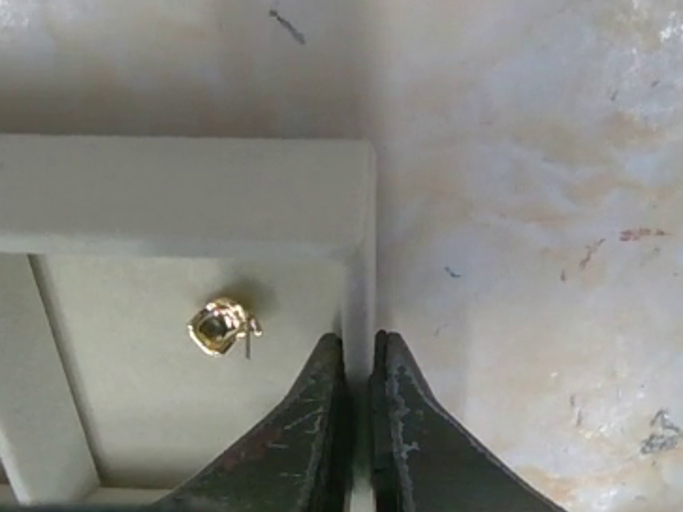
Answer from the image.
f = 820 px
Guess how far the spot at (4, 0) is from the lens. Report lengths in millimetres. Looks like 129mm.
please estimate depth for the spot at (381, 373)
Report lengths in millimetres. 121mm.
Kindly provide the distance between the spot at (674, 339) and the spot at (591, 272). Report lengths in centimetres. About 2.5cm.
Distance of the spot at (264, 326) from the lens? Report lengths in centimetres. The camera is 15.7cm from the spot at (264, 326).
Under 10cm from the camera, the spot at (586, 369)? no
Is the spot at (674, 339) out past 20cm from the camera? no
